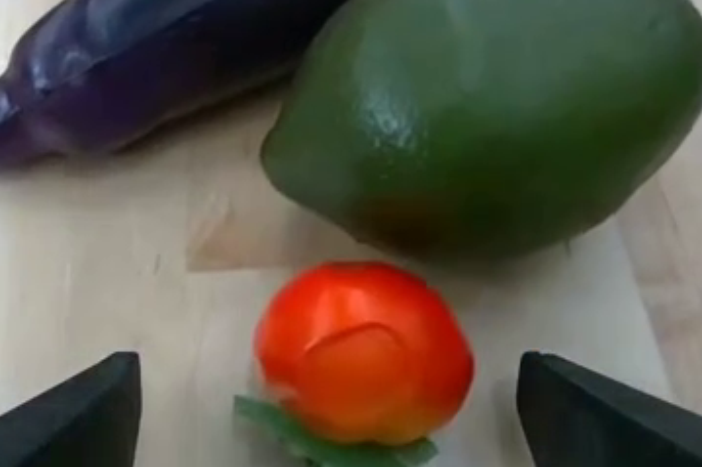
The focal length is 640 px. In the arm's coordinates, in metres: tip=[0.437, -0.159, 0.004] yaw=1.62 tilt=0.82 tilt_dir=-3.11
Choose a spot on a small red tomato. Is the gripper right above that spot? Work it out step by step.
Small red tomato: pixel (360, 352)
Spot straight below the gripper: (333, 377)
Offset right in the picture ≈ 0.002 m
Offset up in the picture ≈ -0.003 m
Picture right, in the arm's axes = (cos(yaw), sin(yaw)) = (cos(1.62), sin(1.62)) = (-0.049, 0.999)
Picture up, in the arm's axes = (-sin(yaw), cos(yaw)) = (-0.999, -0.049)
Move = offset right × picture right + offset up × picture up = 0.002 × (-0.049, 0.999) + (-0.003) × (-0.999, -0.049) = (0.003, 0.002) m
Goal = tip + move = (0.437, -0.159) + (0.003, 0.002) = (0.440, -0.157) m
Length of the move = √(0.003² + 0.002²) = 0.004 m
Lined up (within 0.02 m)? 0.004 < 0.02, so yes
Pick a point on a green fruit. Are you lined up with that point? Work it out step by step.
Green fruit: pixel (497, 90)
Spot straight below the gripper: (333, 377)
Offset right in the picture ≈ 0.022 m
Offset up in the picture ≈ 0.030 m
Picture right, in the arm's axes = (cos(yaw), sin(yaw)) = (cos(1.62), sin(1.62)) = (-0.049, 0.999)
Picture up, in the arm's axes = (-sin(yaw), cos(yaw)) = (-0.999, -0.049)
Move = offset right × picture right + offset up × picture up = 0.022 × (-0.049, 0.999) + 0.030 × (-0.999, -0.049) = (-0.031, 0.021) m
Goal = tip + move = (0.437, -0.159) + (-0.031, 0.021) = (0.406, -0.138) m
Length of the move = √((-0.031)² + 0.021²) = 0.037 m
Lined up (within 0.02 m)? 0.037 ≥ 0.02, so no
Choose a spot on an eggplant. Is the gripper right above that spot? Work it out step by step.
Eggplant: pixel (212, 18)
Spot straight below the gripper: (333, 377)
Offset right in the picture ≈ -0.022 m
Offset up in the picture ≈ 0.066 m
Picture right, in the arm's axes = (cos(yaw), sin(yaw)) = (cos(1.62), sin(1.62)) = (-0.049, 0.999)
Picture up, in the arm's axes = (-sin(yaw), cos(yaw)) = (-0.999, -0.049)
Move = offset right × picture right + offset up × picture up = -0.022 × (-0.049, 0.999) + 0.066 × (-0.999, -0.049) = (-0.065, -0.025) m
Goal = tip + move = (0.437, -0.159) + (-0.065, -0.025) = (0.372, -0.184) m
Length of the move = √((-0.065)² + (-0.025)²) = 0.070 m
Lined up (within 0.02 m)? 0.070 ≥ 0.02, so no
